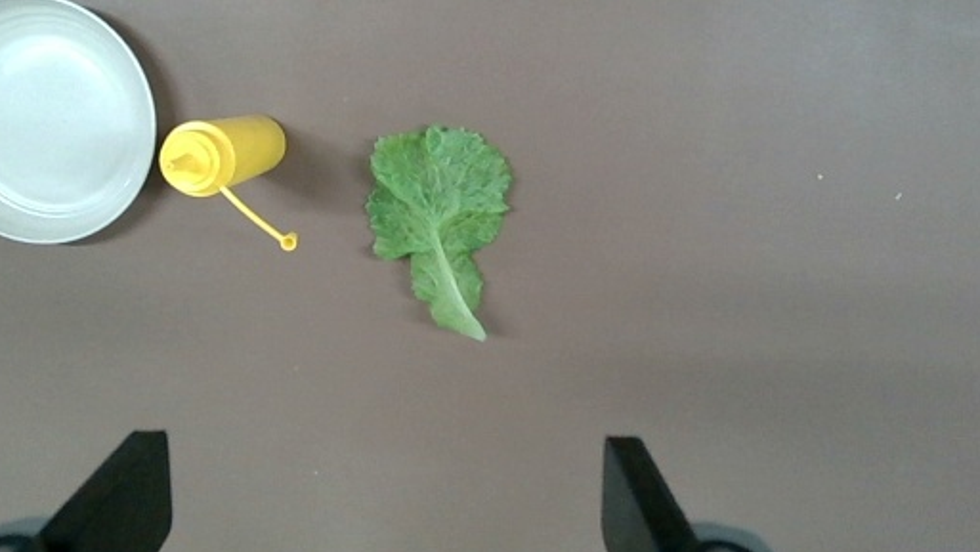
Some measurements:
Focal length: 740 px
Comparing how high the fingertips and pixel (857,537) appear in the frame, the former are higher.
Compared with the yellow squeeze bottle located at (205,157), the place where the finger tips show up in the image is lower.
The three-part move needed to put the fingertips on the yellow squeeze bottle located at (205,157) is 13.5 cm left, 4.2 cm up and 30.8 cm forward.
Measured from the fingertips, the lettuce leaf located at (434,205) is 42.5 cm away.
